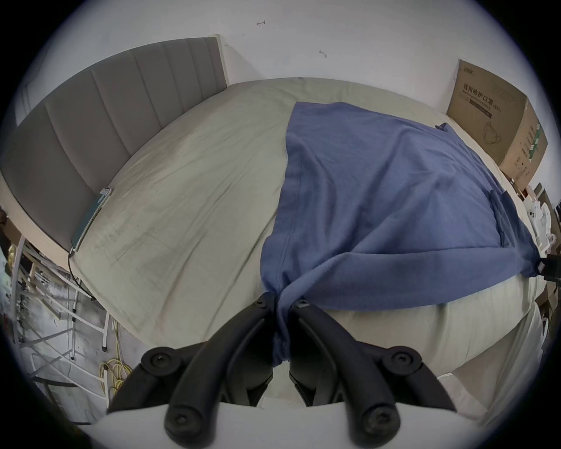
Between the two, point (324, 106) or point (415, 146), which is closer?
point (415, 146)

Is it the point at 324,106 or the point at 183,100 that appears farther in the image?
the point at 183,100

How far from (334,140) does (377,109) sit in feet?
1.000

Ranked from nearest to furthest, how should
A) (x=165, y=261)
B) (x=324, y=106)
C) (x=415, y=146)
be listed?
(x=165, y=261), (x=415, y=146), (x=324, y=106)

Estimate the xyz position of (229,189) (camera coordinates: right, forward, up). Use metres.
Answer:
(-0.061, 0.191, 0.043)

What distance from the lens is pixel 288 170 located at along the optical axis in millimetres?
200

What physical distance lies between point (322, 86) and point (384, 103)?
0.886 ft

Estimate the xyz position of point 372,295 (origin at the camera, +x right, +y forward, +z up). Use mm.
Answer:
(74, 114, -57)

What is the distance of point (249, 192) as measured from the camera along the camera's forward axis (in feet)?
0.606

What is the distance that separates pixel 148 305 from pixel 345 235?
20.0 centimetres

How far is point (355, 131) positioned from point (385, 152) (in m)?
0.077

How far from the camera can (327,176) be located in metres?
0.187

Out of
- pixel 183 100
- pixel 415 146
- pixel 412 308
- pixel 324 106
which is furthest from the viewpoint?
pixel 183 100

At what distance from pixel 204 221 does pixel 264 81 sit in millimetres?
899

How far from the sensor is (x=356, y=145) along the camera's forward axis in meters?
0.227

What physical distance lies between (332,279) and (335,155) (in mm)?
175

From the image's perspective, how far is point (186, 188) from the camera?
0.663ft

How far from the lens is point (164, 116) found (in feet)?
1.350

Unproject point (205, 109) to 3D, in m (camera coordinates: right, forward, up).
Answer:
(-0.256, 0.440, 0.395)

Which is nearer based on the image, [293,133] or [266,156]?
[266,156]

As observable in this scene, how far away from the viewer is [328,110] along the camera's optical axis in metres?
0.309

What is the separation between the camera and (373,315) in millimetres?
109

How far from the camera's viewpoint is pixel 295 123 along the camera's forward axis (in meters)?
0.280
